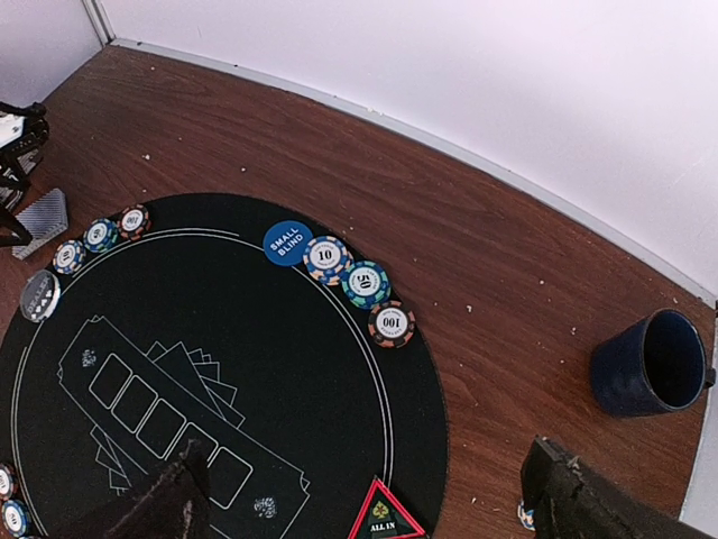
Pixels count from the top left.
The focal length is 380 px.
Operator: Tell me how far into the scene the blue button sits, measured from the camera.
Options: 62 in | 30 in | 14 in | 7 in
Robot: 14 in
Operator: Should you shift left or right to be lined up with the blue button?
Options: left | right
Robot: left
